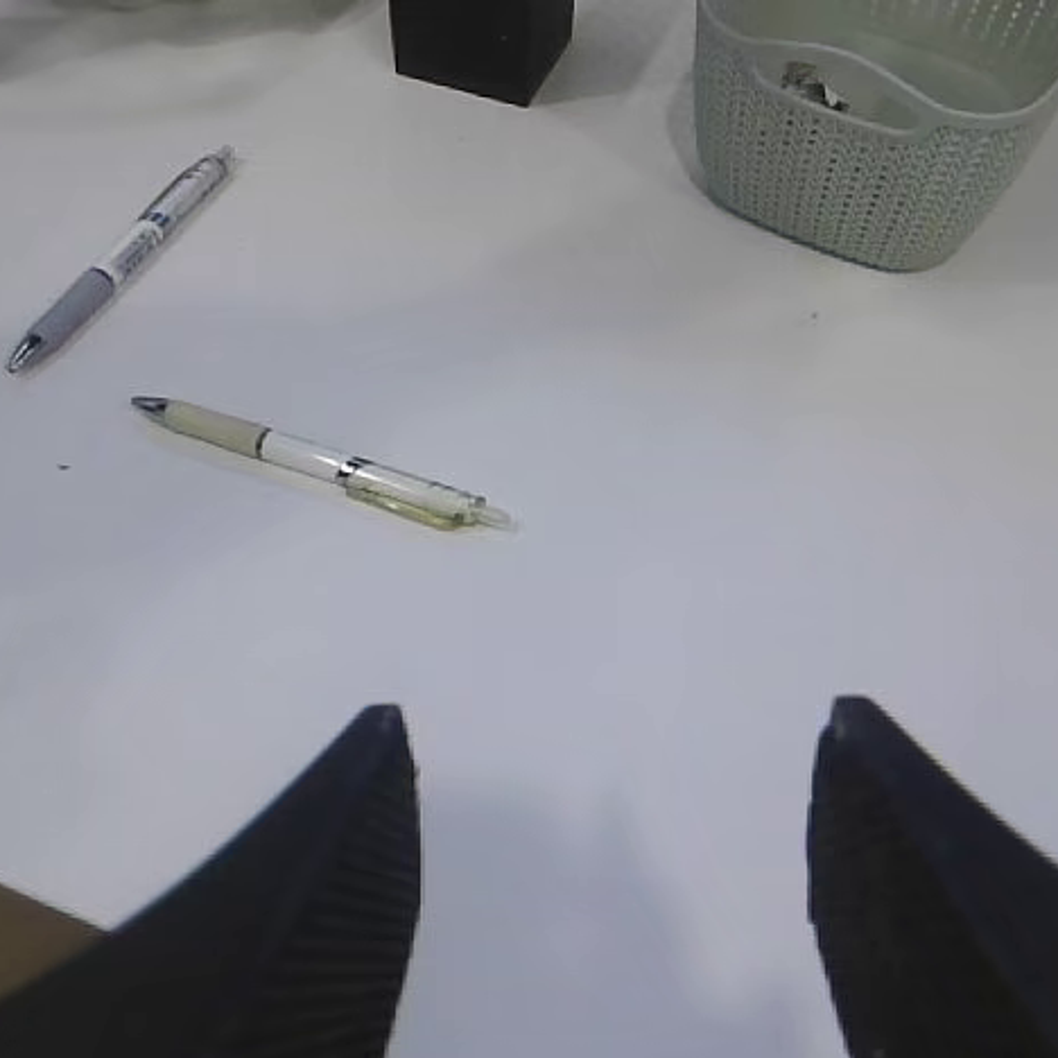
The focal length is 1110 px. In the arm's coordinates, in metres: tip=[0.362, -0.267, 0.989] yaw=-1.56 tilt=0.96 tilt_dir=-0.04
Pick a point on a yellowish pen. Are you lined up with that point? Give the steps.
Yellowish pen: at (313, 460)
Where the gripper would land if it went straight down: (543, 989)
Offset right in the image ~ -0.086 m
Offset up in the image ~ 0.180 m
Image right, in the arm's axes = (cos(yaw), sin(yaw)) = (cos(-1.56), sin(-1.56)) = (0.011, -1.000)
Image up, in the arm's axes = (-sin(yaw), cos(yaw)) = (1.000, 0.011)
Move = offset right * image right + offset up * image up = -0.086 * (0.011, -1.000) + 0.180 * (1.000, 0.011) = (0.179, 0.088) m
Goal = tip + move = (0.362, -0.267) + (0.179, 0.088) = (0.541, -0.179) m
Distance to move = sqrt(0.179**2 + 0.088**2) = 0.199 m
Lined up (within 0.02 m)? 0.199 >= 0.02, so no
